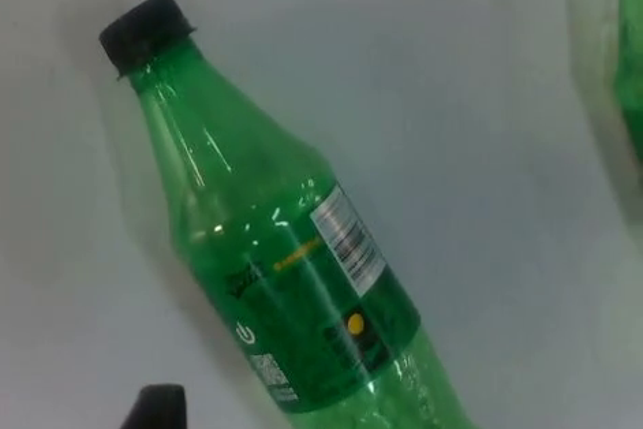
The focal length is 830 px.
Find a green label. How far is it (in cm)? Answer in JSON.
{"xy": [317, 309], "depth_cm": 27.1}
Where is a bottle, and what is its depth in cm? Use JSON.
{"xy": [270, 237], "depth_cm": 27.0}
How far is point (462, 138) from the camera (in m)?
0.36
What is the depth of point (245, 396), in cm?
32.5
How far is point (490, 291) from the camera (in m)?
0.36
